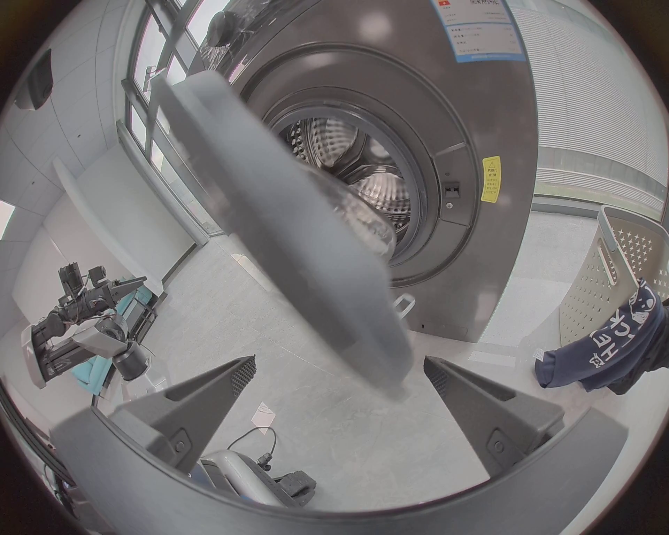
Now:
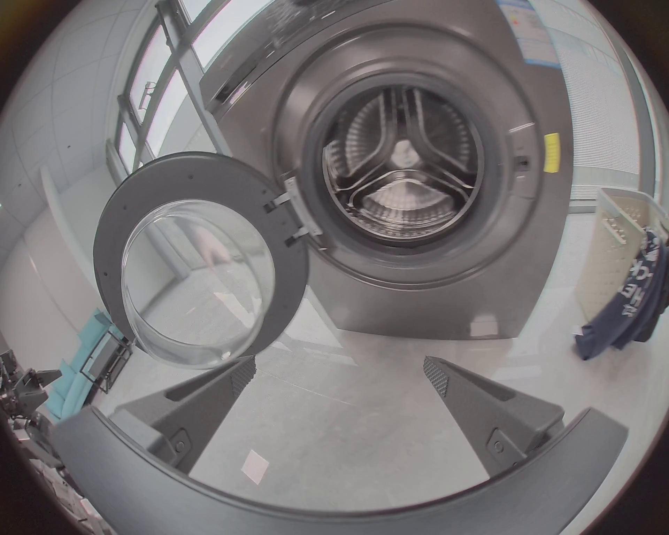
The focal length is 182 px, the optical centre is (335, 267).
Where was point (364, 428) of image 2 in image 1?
[322, 389]
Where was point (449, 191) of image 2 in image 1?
hidden
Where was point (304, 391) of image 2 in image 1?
[286, 352]
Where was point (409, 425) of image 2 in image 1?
[355, 395]
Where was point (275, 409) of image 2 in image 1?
[263, 364]
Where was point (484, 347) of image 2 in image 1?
[439, 343]
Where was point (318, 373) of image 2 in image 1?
[298, 339]
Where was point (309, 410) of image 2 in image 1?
[287, 368]
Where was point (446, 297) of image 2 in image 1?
[393, 296]
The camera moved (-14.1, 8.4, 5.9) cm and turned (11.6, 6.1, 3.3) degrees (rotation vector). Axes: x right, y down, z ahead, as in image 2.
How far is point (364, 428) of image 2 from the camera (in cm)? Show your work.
Same point in image 1: (322, 389)
Lens distortion: too large to triangulate
Depth by eye: about 36.9 cm
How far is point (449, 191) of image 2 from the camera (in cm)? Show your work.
Same point in image 1: hidden, so can't triangulate
Depth by eye: about 45.8 cm
